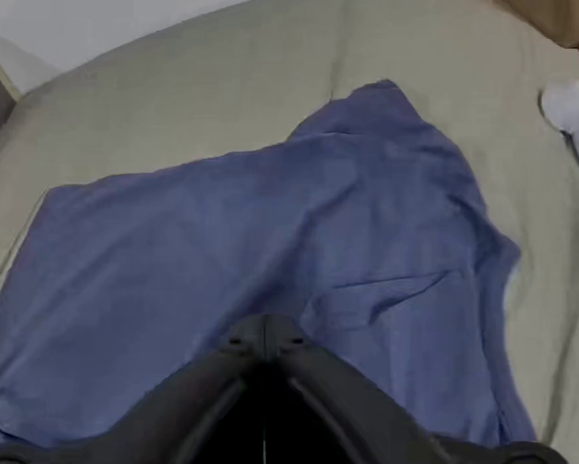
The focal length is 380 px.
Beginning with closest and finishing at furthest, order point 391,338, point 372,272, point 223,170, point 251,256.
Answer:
point 391,338 < point 372,272 < point 251,256 < point 223,170

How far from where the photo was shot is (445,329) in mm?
285

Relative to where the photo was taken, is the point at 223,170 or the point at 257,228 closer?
the point at 257,228

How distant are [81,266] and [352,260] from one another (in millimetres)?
331

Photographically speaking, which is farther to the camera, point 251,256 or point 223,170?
point 223,170

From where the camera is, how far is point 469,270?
0.306 meters

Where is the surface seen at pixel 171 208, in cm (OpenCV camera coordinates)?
(-14.5, -2.7, 44.5)

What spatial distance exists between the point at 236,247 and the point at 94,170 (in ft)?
1.166

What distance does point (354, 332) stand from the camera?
304 millimetres

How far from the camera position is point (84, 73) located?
941 millimetres

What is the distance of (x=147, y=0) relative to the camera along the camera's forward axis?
89.4 centimetres

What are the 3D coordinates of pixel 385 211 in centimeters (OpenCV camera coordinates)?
(9.3, -1.8, 35.7)

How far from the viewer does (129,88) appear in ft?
2.442

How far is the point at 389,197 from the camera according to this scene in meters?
0.362

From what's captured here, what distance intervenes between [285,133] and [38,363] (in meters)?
0.424

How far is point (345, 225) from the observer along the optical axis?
0.360m

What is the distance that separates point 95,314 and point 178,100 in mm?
420

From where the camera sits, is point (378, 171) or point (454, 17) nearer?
point (378, 171)

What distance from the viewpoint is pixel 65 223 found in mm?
497

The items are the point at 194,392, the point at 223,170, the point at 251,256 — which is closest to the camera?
the point at 194,392

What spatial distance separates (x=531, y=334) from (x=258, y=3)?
3.109ft

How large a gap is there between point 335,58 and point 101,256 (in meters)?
0.469

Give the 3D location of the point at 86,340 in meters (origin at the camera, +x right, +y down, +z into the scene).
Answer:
(-0.216, 0.125, 0.361)
